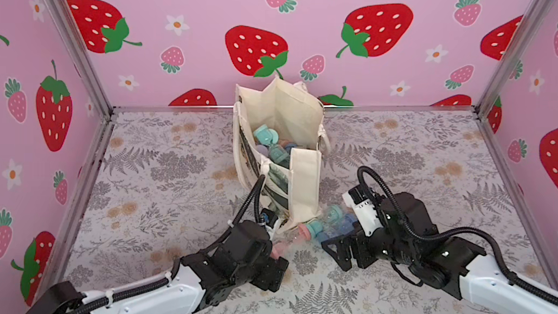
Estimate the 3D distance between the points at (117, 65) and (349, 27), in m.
0.660
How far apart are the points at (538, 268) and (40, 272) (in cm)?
116.9
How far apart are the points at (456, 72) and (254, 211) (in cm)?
79.5
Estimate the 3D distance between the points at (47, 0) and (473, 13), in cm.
106.4
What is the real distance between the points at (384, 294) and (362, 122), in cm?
51.8
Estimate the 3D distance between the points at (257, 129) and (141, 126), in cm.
43.6
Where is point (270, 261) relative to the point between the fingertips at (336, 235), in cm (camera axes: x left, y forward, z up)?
13.6, -6.0, -3.7
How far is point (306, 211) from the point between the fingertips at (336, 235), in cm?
17.1
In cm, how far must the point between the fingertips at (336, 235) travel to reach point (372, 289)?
17.4
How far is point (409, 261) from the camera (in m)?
0.664
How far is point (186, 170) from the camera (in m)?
1.093
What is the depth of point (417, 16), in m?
1.036
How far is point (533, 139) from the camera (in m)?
1.036
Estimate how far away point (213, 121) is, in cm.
120.8
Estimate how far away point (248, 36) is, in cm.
108.3
